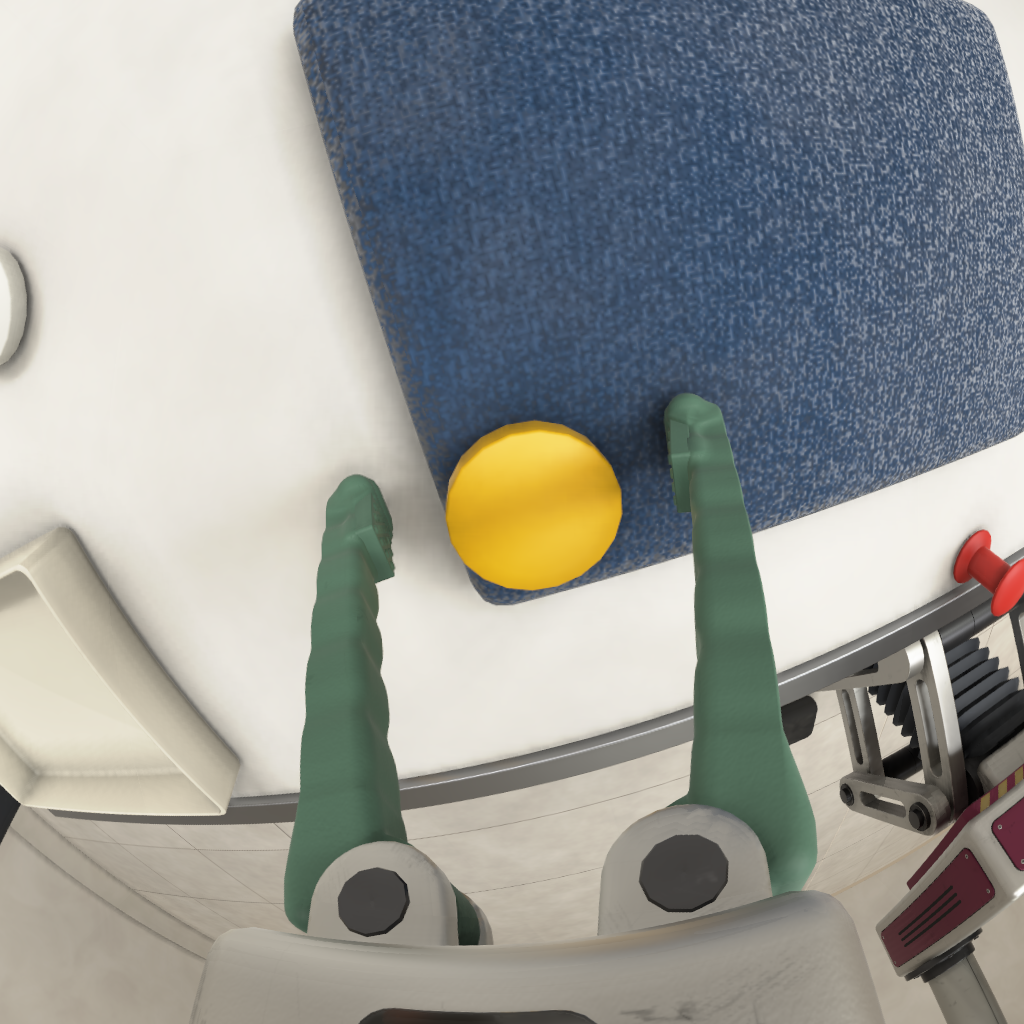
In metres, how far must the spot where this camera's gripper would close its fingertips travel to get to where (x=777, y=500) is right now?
0.100

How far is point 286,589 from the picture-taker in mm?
212

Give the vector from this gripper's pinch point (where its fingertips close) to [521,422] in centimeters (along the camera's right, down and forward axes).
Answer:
(-0.1, -1.2, -1.6)

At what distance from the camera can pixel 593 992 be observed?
0.98 inches

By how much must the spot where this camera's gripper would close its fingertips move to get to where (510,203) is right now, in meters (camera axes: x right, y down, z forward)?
(-0.004, -0.073, -0.043)

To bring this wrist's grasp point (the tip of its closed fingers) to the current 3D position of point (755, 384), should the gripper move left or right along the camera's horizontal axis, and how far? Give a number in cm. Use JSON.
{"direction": "right", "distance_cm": 8.0}

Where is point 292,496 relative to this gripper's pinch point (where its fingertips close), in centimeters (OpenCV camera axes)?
(-9.1, 1.0, 2.1)

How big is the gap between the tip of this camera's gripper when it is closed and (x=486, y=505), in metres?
0.026

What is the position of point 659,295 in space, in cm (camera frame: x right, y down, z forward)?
(4.5, -6.7, 14.6)

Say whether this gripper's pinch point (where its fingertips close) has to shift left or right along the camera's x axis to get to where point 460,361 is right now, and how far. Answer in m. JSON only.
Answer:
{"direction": "left", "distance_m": 0.019}

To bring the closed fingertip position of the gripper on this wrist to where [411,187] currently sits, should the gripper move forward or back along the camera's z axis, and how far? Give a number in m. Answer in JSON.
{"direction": "back", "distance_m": 0.047}

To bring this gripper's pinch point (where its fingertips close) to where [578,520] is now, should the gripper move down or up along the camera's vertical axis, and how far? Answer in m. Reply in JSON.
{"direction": "down", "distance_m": 0.018}

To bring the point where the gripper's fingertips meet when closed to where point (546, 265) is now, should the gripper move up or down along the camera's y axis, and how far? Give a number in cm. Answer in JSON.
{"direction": "up", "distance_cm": 5.6}

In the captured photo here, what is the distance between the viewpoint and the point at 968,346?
15.8cm

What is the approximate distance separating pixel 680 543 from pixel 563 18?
18.5cm

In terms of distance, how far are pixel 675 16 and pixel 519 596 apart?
0.212m

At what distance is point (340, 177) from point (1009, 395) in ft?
1.011

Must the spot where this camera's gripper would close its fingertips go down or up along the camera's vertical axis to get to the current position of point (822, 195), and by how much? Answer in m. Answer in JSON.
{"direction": "up", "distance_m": 0.092}

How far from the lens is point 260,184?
0.460 feet

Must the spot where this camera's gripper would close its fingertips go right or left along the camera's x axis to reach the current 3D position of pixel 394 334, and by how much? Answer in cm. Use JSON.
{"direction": "left", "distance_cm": 3.9}
